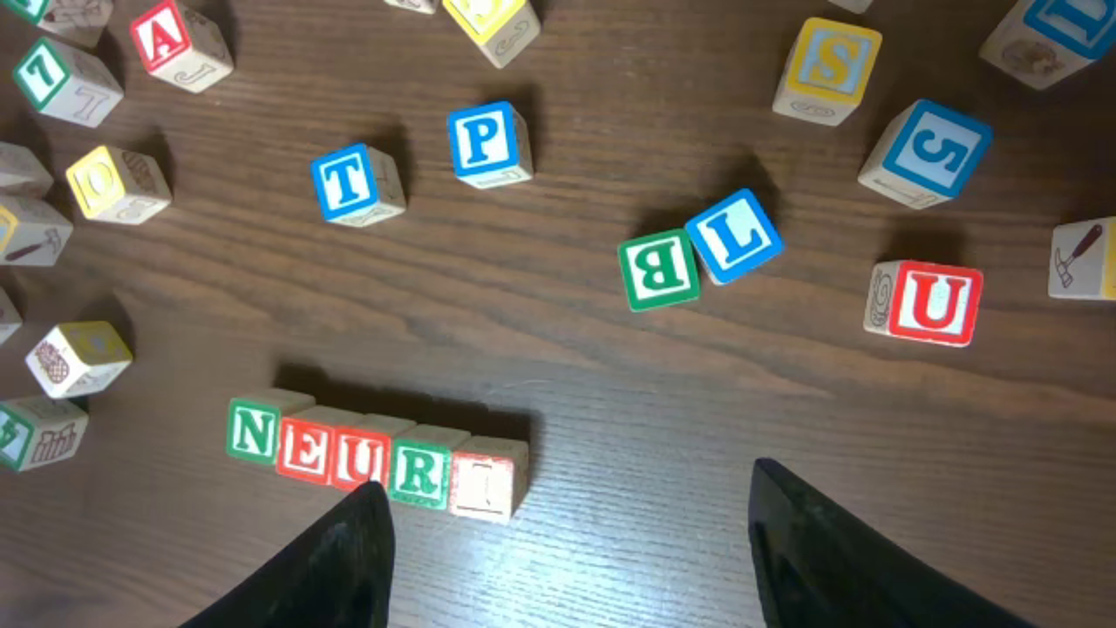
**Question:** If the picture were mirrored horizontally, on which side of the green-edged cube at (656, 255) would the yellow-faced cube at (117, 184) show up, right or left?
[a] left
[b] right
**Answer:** [b] right

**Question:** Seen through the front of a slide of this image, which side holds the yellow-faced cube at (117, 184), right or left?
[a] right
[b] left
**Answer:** [b] left

